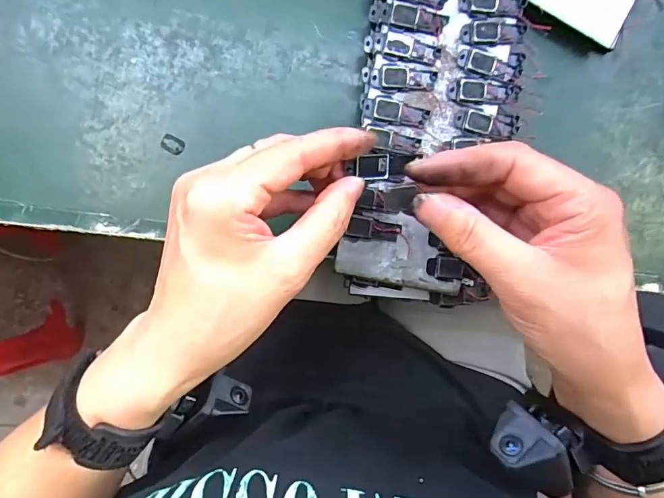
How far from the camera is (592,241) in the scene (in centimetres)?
19.1

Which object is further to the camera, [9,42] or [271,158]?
[9,42]

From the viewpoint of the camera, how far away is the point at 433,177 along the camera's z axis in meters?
0.205

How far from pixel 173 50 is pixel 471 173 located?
0.211 m

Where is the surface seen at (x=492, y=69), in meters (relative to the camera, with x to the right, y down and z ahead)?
(0.098, -0.110, 0.277)

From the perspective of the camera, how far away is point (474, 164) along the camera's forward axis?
198 mm

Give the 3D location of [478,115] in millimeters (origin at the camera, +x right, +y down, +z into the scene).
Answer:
(90, -82, 278)

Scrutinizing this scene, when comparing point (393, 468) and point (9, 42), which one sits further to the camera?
point (9, 42)

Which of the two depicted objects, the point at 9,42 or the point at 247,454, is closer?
the point at 247,454

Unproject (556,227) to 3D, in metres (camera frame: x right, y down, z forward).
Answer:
(0.098, -0.009, 0.198)

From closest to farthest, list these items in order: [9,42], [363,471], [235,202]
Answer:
[235,202] < [363,471] < [9,42]

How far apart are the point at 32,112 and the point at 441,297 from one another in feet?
0.944

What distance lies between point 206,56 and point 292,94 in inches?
2.36

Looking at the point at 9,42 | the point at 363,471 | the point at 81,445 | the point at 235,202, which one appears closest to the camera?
the point at 235,202

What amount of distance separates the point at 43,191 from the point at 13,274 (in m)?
0.847

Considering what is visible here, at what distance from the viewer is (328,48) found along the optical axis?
11.76 inches

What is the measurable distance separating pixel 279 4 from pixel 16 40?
0.550ft

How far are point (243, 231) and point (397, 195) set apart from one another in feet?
0.243

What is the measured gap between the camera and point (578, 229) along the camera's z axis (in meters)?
0.191

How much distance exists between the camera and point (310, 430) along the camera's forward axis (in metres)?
0.276

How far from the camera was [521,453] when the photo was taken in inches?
8.80

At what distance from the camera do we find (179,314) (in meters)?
0.198

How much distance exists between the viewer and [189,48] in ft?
0.963
